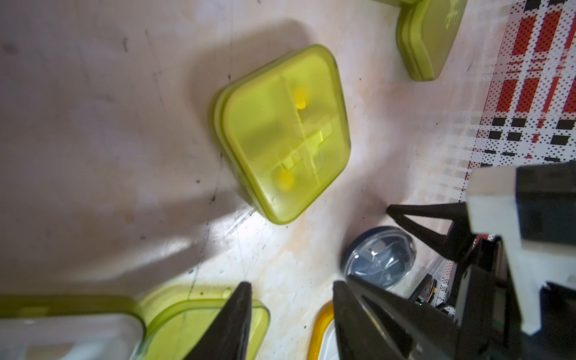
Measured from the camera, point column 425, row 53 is 16.5 centimetres away.
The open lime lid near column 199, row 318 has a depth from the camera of 10.7 centimetres.
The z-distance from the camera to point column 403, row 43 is 16.4 centimetres.
